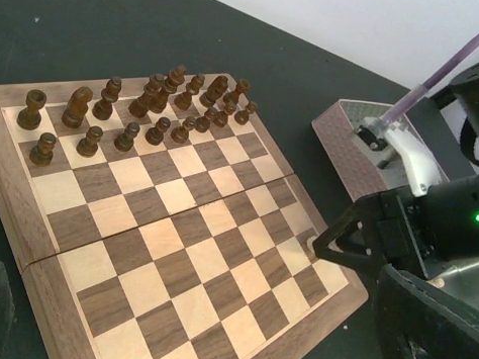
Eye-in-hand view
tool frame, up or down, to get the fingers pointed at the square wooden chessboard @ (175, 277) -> Down
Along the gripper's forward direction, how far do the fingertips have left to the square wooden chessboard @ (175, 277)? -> About 153mm
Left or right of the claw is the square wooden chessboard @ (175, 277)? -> Left
